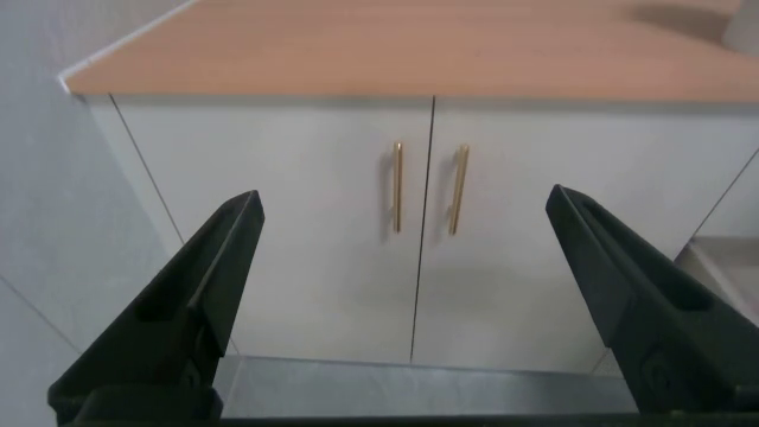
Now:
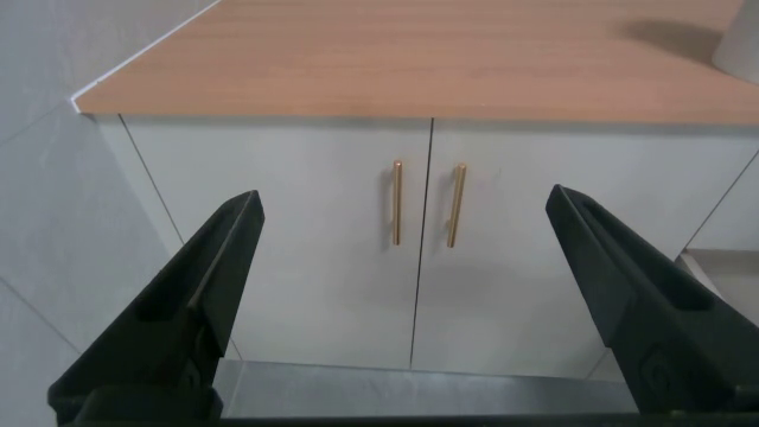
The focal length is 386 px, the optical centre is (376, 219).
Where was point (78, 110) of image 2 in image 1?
[67, 90]
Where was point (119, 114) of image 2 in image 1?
[110, 94]
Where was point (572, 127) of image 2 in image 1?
[579, 106]
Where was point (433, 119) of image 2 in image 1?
[434, 96]
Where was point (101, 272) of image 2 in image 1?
[92, 259]
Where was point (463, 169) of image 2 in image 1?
[465, 150]
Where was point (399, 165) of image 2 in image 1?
[399, 146]
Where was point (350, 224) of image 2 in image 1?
[349, 211]
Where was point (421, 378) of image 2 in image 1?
[422, 374]
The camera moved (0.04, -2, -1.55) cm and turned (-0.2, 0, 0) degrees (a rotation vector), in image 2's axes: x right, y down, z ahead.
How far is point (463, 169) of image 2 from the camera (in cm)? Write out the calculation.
Same point in image 1: (465, 150)
Lens distortion: small
Corrected for the turn = (465, 150) rotated by (0.2, 0, 0) degrees = (465, 149)
Disparity in y = 149 - 169 = -20 px
Pixels from centre = 149 - 219 = -70 px
Depth = (focal length × move down - pixels from centre × move ahead) / disparity = (386 × (-2) - (-70) × (-1.55)) / (-20) = (-772 - 108.5) / (-20) = -880.5 / (-20) = 44.0 cm
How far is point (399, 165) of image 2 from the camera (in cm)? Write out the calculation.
Same point in image 1: (399, 146)
Lens distortion: small
Corrected for the turn = (399, 146) rotated by (0.2, 0, 0) degrees = (399, 145)
Disparity in y = 145 - 165 = -20 px
Pixels from centre = 145 - 219 = -74 px
Depth = (focal length × move down - pixels from centre × move ahead) / disparity = (386 × (-2) - (-74) × (-1.55)) / (-20) = (-772 - 114.7) / (-20) = -886.7 / (-20) = 44.3 cm
